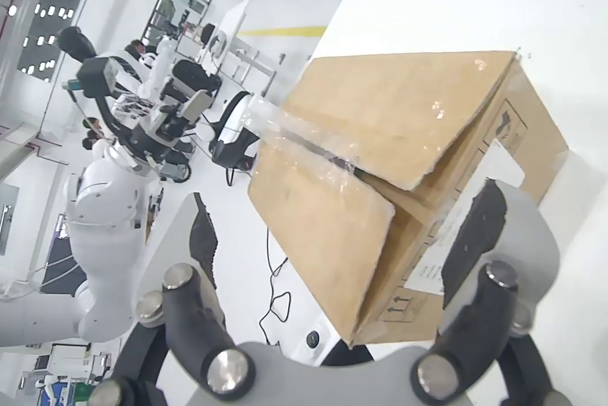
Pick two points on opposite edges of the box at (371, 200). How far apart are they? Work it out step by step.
Real span ≈ 24.3 cm
Endpoints: (306, 285), (487, 51)
Apparent span = √((487 - 306)² + (285 - 51)²) = 296 px
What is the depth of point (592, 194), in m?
0.246
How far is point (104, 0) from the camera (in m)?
5.384
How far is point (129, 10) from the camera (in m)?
5.677
